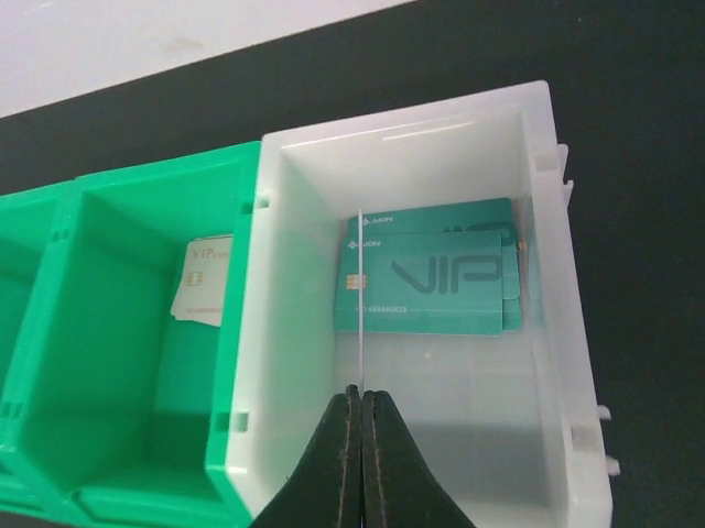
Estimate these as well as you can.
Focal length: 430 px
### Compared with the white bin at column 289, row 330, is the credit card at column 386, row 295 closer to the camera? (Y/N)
N

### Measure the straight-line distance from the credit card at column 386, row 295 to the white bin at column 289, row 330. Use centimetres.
6.6

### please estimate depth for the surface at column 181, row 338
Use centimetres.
27.4

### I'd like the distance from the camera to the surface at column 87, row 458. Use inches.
8.8

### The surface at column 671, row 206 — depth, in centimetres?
20.2

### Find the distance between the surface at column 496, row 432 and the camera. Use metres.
0.194

